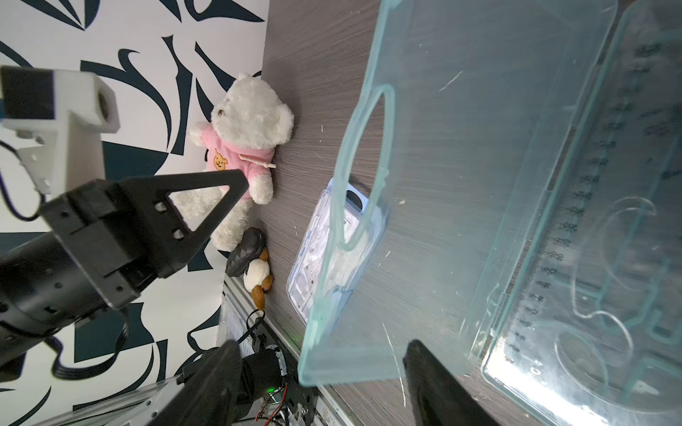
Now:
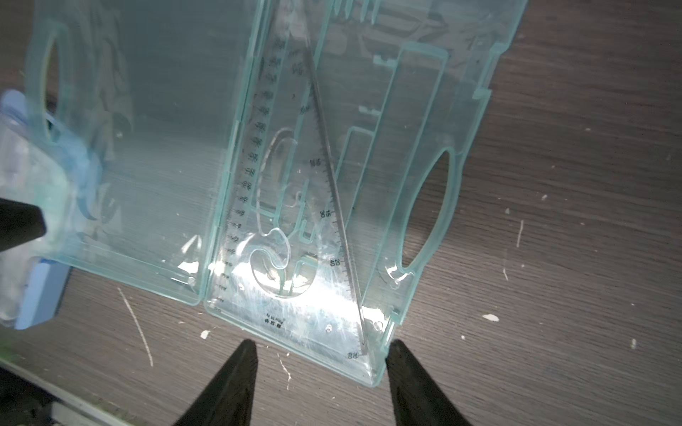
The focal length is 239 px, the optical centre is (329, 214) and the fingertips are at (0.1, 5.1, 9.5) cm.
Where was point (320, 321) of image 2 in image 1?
out of view
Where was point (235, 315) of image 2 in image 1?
[524, 396]
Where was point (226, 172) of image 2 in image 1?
[523, 240]
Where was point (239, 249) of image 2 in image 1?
[537, 323]
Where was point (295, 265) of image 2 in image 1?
[634, 366]
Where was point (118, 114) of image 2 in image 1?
[404, 185]
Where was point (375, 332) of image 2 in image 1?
out of view
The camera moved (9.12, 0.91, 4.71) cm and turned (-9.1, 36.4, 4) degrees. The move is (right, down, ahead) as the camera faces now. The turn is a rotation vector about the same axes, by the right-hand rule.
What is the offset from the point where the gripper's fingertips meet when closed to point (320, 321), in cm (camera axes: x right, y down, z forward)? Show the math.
In image 1: out of view, so can't triangulate
Depth ≈ 18.3 cm
Right of the camera ≈ -0.7 cm
Down from the camera ≈ 7.6 cm
Offset = (right, down, depth) - fingertips = (-0.7, 7.6, 18.3) - (0.1, 5.1, 9.5) = (-0.8, 2.5, 8.8) cm
Between the fingers? no
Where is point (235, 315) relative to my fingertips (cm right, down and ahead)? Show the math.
In image 1: (524, 396)
Lens distortion: small
With the camera's turn undone = (524, 396) rotated by (9.1, -36.4, -4) degrees = (341, 305)
Parallax in x = 341 - 235 = 106 px
Pixels from centre = 341 - 329 = 12 px
Depth = (focal length × move right - pixels from centre × move ahead) / parallax = (239 × 9.12 - 12 × 4.71) / 106 = (2179.68 - 56.52) / 106 = 2123.16 / 106 = 20.0 cm
Right of the camera ≈ -7.9 cm
Down from the camera ≈ 7.8 cm
Offset = (right, down, depth) - fingertips = (-7.9, 7.8, 20.0) - (0.1, 5.1, 9.5) = (-8.0, 2.7, 10.5) cm
Between the fingers? no
